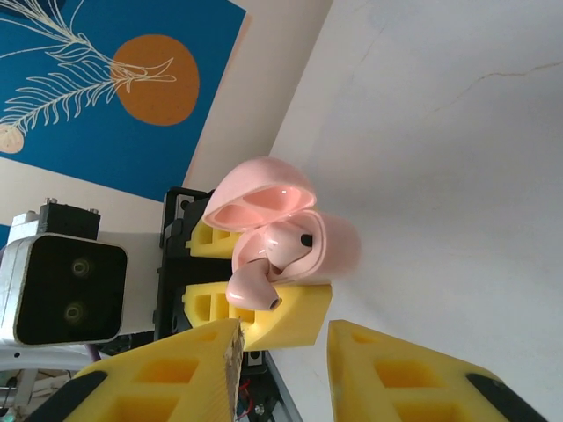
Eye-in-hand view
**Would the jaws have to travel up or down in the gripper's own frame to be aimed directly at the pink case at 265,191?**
up

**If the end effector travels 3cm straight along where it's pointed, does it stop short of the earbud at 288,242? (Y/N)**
N

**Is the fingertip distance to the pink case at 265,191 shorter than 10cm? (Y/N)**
Y

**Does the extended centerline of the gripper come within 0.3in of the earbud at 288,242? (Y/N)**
N

